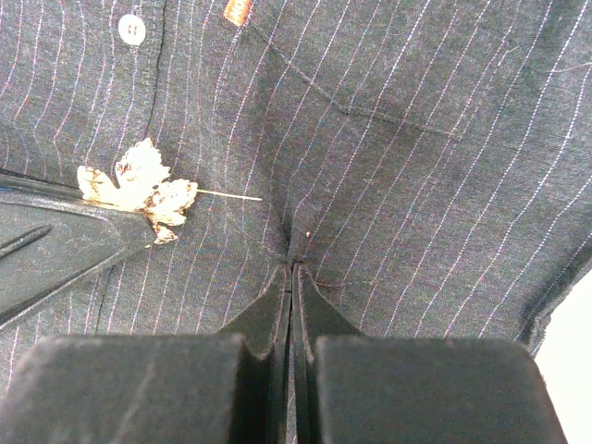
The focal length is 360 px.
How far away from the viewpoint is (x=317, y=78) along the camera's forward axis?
0.455 feet

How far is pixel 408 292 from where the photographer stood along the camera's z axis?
0.146 m

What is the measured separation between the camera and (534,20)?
11.9 cm

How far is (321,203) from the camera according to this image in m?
0.144

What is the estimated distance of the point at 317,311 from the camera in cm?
9.6

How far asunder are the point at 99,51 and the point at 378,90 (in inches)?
4.92

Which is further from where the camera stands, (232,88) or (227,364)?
(232,88)

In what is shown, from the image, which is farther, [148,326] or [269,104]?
[148,326]

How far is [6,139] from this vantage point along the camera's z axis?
7.03 inches

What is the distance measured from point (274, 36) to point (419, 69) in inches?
2.18

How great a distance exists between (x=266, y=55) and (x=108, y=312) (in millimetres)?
146

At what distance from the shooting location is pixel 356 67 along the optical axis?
0.437 feet

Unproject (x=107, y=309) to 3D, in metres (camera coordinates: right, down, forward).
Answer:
(-0.097, 0.043, 0.185)

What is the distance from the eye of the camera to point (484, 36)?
0.121 meters

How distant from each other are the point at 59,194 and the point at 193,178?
5.1 cm

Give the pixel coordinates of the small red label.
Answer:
(238, 9)

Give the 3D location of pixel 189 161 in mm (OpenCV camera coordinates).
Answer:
(-47, -28, 159)
